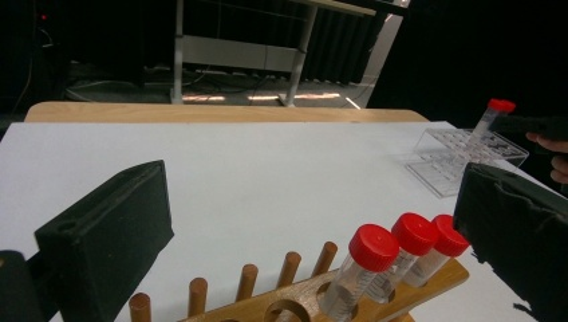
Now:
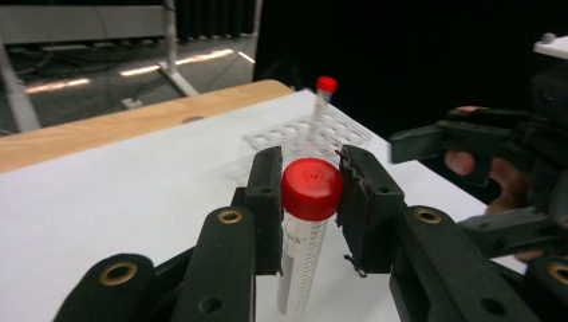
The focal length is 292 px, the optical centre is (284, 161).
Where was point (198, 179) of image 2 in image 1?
[377, 158]
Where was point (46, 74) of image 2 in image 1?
[196, 89]
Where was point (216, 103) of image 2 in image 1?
[371, 117]
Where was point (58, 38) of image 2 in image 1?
[216, 62]
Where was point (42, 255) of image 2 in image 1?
[291, 171]
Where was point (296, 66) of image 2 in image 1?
hidden
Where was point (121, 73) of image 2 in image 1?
[248, 97]
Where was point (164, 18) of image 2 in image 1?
[295, 58]
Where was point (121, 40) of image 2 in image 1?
[252, 73]
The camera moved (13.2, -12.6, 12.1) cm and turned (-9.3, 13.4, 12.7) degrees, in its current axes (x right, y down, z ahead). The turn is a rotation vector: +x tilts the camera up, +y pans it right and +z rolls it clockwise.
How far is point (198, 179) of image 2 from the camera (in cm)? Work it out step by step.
In image 1: (377, 158)
Lens distortion: small
Corrected for the turn = (377, 158) rotated by (9.3, -13.4, -12.7) degrees = (299, 99)
Parallax in x = 299 - 198 = 101 px
Pixels from centre = 299 - 284 = 15 px
Depth = (focal length * move right - pixels from centre * move ahead) / parallax = (292 * 13.2 - 15 * 12.1) / 101 = (3854.4 - 181.5) / 101 = 3672.9 / 101 = 36.4 cm
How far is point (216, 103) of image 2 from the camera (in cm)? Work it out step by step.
In image 1: (371, 117)
Lens distortion: small
Corrected for the turn = (371, 117) rotated by (9.3, -13.4, -12.7) degrees = (286, 59)
Parallax in x = 286 - 216 = 70 px
Pixels from centre = 286 - 284 = 2 px
Depth = (focal length * move right - pixels from centre * move ahead) / parallax = (292 * 13.2 - 2 * 12.1) / 70 = (3854.4 - 24.2) / 70 = 3830.2 / 70 = 54.7 cm
